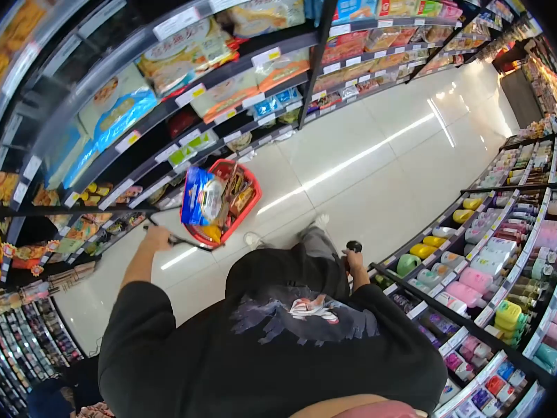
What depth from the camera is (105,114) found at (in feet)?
1.383

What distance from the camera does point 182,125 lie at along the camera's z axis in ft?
2.490

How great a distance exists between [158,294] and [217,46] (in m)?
0.635

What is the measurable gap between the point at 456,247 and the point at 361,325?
1.245m

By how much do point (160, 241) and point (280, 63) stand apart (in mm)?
755

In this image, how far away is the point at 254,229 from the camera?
1421 mm

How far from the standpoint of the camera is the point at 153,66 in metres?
0.422

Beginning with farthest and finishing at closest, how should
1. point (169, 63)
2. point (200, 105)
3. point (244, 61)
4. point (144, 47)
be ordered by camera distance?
point (200, 105), point (244, 61), point (169, 63), point (144, 47)

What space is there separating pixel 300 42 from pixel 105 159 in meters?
0.754

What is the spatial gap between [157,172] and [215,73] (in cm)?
64.4

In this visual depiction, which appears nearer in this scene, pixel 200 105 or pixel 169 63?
pixel 169 63

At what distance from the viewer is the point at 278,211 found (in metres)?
1.482

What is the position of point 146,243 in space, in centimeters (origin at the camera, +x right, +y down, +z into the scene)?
(-35.2, 9.3, 49.0)

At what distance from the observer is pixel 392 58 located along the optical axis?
2.864 ft

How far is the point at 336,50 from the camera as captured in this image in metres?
0.689

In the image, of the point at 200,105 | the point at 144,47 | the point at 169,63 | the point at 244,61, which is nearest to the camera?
the point at 144,47

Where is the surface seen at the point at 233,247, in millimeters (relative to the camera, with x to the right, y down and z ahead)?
(-302, 258, 1410)

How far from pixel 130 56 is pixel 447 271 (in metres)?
1.503

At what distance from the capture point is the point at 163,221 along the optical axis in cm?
120.3

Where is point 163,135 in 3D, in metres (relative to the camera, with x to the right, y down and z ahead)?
(-0.474, -0.311, 0.763)

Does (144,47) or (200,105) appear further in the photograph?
(200,105)

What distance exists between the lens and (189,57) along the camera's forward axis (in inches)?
17.63
